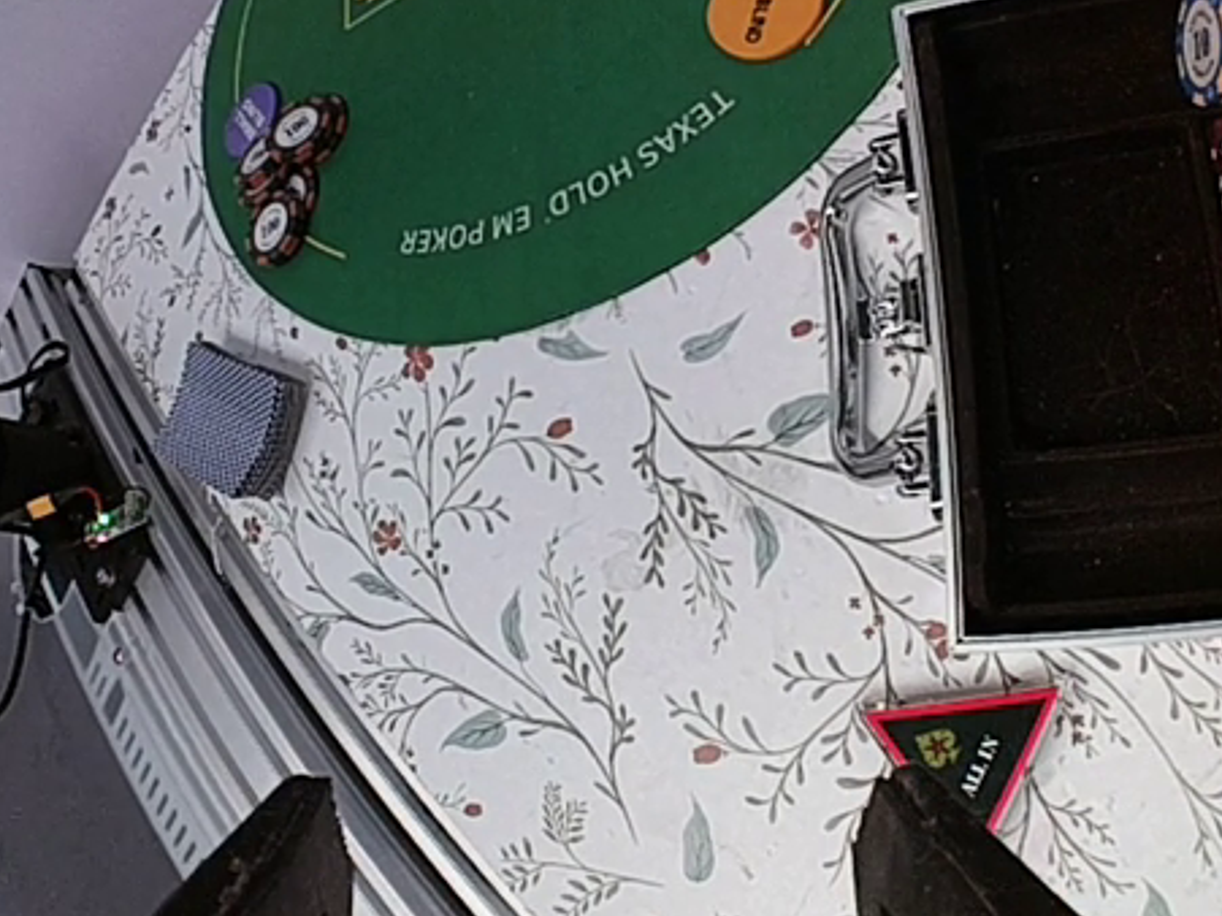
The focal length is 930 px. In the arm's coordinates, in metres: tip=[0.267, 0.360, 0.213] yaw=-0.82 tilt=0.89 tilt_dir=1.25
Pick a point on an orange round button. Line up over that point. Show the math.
Orange round button: at (768, 6)
Going straight down, the gripper lands at: (936, 683)
Offset right in the picture: about -0.031 m
Offset up in the picture: about 0.251 m
Picture right, in the arm's axes = (cos(yaw), sin(yaw)) = (cos(-0.82), sin(-0.82)) = (0.682, -0.731)
Picture up, in the arm's axes = (-sin(yaw), cos(yaw)) = (0.731, 0.682)
Move = offset right * picture right + offset up * picture up = -0.031 * (0.682, -0.731) + 0.251 * (0.731, 0.682) = (0.162, 0.194) m
New position = tip + move = (0.267, 0.360) + (0.162, 0.194) = (0.429, 0.554) m
Length of the move = sqrt(0.162^2 + 0.194^2) = 0.253 m
Already lined up (within 0.02 m)? 0.253 >= 0.02, so no
